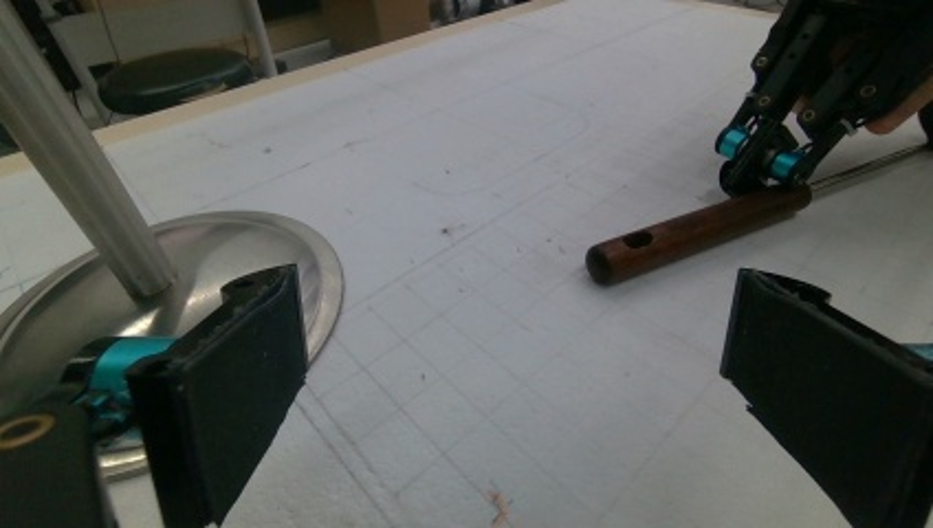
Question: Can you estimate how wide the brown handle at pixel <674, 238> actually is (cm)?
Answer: About 1.8 cm across.

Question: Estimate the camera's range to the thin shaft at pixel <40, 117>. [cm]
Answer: Depth: 14.5 cm.

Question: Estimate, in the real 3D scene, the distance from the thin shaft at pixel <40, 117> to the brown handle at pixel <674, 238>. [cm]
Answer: Best guess: 23.9 cm.

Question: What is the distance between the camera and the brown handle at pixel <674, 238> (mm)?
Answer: Looks like 218 mm.

